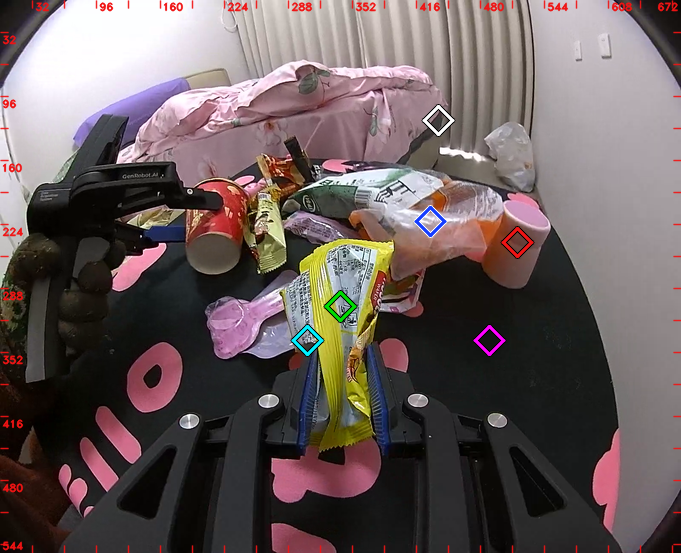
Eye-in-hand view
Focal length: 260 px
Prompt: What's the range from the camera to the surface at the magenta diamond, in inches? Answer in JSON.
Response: {"value_in": 6.7}

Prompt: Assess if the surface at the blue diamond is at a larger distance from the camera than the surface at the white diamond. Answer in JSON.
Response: {"value": false}

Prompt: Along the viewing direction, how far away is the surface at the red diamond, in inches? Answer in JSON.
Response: {"value_in": 7.1}

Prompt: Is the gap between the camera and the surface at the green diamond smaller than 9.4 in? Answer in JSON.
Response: {"value": true}

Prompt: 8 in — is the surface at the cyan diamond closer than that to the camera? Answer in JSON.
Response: {"value": true}

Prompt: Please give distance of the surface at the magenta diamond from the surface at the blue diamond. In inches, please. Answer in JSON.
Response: {"value_in": 3.8}

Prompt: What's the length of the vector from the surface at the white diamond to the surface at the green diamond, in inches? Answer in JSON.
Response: {"value_in": 63.8}

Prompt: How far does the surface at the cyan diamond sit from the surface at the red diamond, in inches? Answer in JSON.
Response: {"value_in": 7.2}

